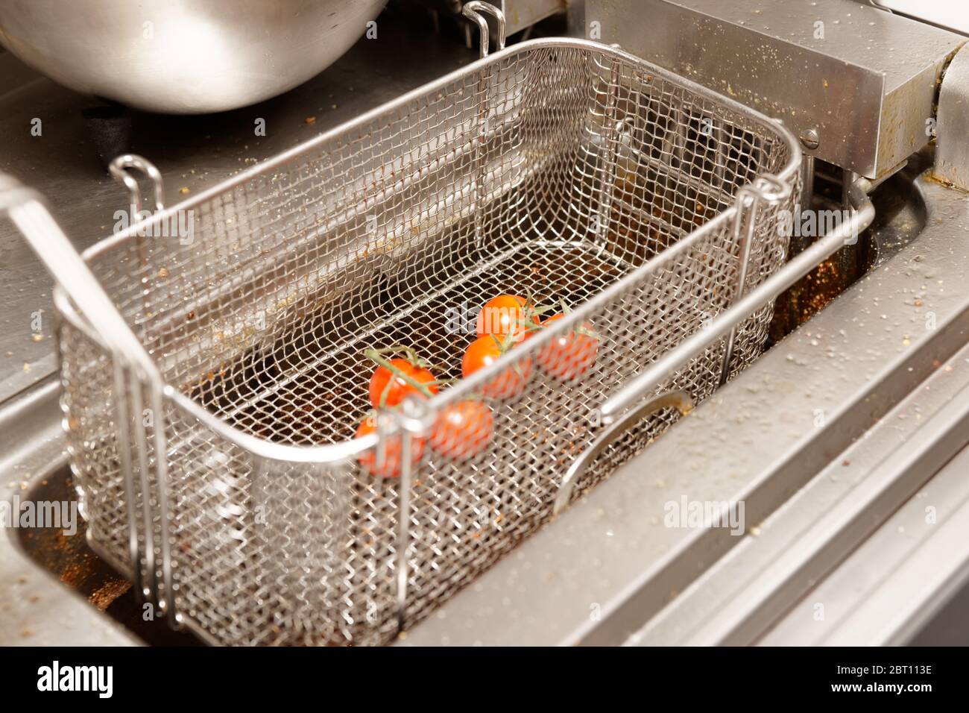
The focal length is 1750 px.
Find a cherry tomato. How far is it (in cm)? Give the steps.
Pixel: (398, 383)
Opposite edges: (370, 391), (433, 374)
Apparent span = sqrt((433 - 370)^2 + (391 - 374)^2) = 65 px
True span ≈ 2.8 cm
Depth = focal length * true span / apparent span = 1750 * 2.8 / 65 = 75.4 cm
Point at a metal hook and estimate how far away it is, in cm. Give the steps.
Pixel: (132, 180)
Opposite edges: (117, 157), (164, 203)
Apparent span = sqrt((164 - 117)^2 + (203 - 157)^2) = 66 px
True span ≈ 2.6 cm
Depth = focal length * true span / apparent span = 1750 * 2.6 / 66 = 68.9 cm
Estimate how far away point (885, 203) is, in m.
0.82
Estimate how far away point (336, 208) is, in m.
0.78
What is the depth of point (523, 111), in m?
0.83
